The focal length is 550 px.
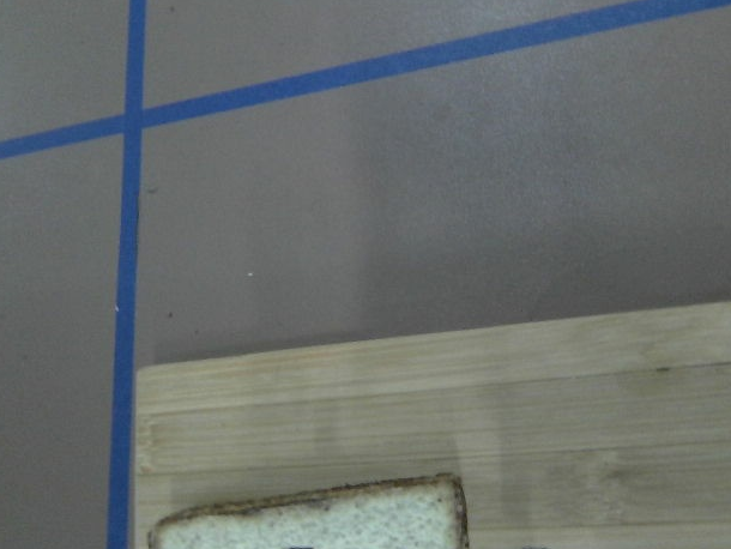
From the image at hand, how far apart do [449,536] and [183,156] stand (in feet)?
0.651

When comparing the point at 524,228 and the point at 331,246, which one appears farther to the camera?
the point at 331,246

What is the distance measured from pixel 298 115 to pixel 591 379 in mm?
164

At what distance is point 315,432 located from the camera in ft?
0.663

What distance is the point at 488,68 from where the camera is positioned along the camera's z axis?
0.753ft

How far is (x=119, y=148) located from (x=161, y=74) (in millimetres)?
42

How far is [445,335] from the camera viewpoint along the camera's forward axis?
19.6 centimetres

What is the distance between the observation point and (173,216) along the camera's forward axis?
0.258 metres

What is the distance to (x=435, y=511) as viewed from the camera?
174 mm

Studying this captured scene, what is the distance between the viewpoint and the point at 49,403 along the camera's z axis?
25.7cm

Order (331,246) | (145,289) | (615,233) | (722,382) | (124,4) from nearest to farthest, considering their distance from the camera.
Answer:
1. (722,382)
2. (615,233)
3. (331,246)
4. (145,289)
5. (124,4)

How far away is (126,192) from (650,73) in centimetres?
23.4

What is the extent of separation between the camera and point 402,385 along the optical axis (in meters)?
0.197

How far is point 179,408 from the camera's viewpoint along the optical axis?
0.718 ft

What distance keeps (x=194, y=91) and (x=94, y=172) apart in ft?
0.211

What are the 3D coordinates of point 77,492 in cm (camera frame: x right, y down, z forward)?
(-12.6, 9.5, 24.4)

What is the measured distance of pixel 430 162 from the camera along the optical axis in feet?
0.750

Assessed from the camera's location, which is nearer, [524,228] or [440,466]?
[440,466]

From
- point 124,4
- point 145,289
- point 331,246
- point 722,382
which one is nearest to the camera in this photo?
point 722,382

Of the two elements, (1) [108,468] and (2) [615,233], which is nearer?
(2) [615,233]

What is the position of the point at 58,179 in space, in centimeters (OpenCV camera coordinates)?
(-15.5, -4.8, 28.1)

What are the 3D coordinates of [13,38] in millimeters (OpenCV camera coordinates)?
(-196, -132, 309)

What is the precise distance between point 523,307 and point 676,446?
0.066m
